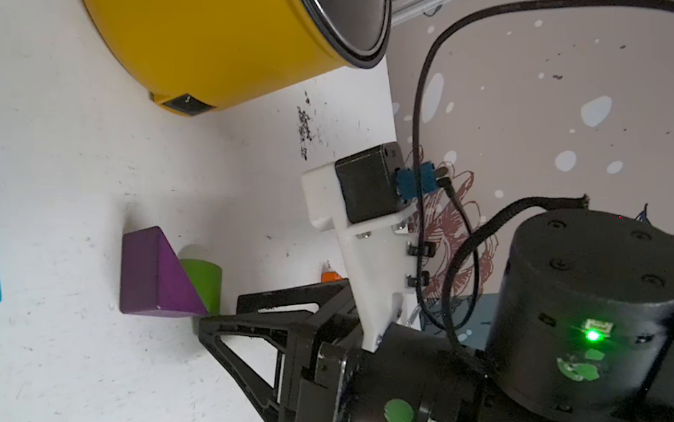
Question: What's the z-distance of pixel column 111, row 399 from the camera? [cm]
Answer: 22.3 cm

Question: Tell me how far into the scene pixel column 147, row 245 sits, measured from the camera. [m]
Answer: 0.240 m

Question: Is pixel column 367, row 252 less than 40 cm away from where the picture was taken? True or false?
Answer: True

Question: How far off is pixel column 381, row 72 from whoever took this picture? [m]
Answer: 0.733 m

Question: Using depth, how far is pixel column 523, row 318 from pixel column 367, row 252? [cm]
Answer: 7.8 cm

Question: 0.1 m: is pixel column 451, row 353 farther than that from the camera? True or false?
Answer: True

